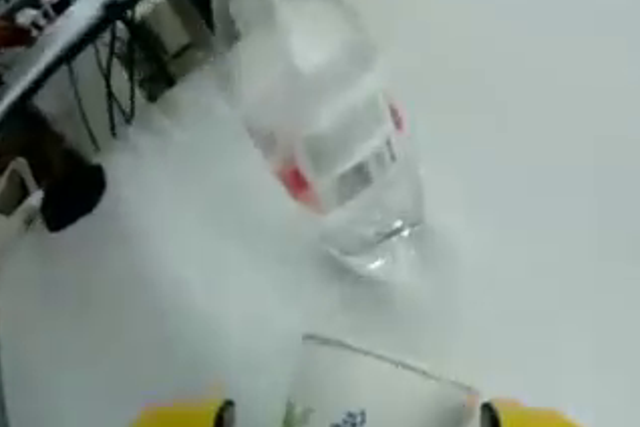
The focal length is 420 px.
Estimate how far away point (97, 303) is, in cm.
28.4
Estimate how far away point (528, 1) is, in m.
0.342
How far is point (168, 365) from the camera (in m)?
0.228
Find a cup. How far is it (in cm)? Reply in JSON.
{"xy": [371, 423], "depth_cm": 11.3}
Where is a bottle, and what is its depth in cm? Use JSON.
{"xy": [300, 61], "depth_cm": 12.6}
